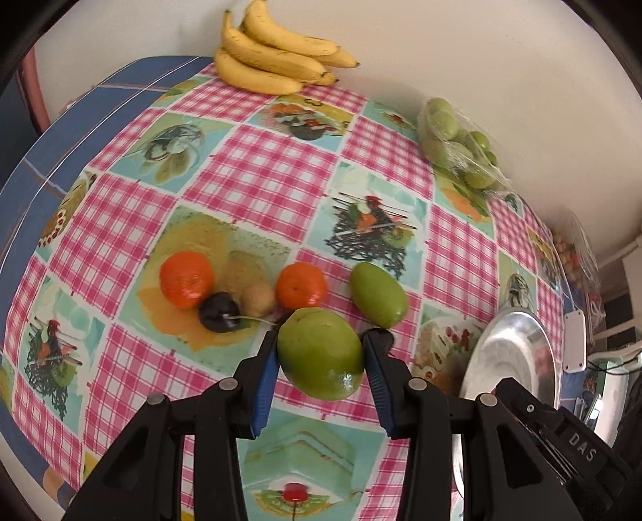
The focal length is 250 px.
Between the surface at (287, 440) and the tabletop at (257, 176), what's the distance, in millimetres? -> 235 millimeters.
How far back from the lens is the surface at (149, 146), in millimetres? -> 207 millimeters.
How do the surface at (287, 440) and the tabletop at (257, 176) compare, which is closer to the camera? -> The surface at (287, 440).
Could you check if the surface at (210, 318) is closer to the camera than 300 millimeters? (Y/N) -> Y.
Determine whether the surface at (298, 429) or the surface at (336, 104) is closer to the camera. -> The surface at (298, 429).
